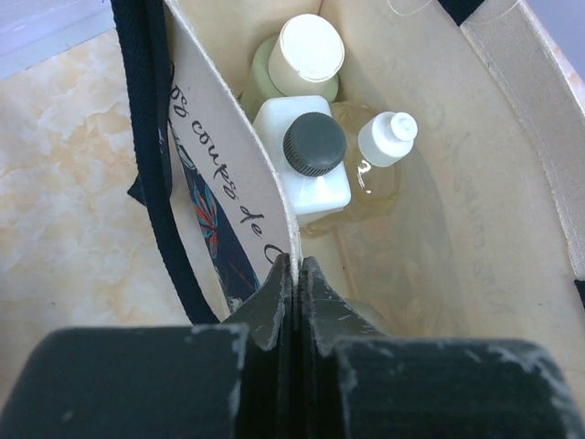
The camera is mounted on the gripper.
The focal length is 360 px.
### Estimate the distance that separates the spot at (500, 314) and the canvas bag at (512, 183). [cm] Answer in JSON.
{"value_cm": 8.0}

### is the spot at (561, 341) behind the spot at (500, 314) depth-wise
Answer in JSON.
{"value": false}

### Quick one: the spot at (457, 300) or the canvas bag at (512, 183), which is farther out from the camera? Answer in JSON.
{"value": "spot at (457, 300)"}

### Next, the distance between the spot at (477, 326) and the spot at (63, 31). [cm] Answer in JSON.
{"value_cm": 43.8}

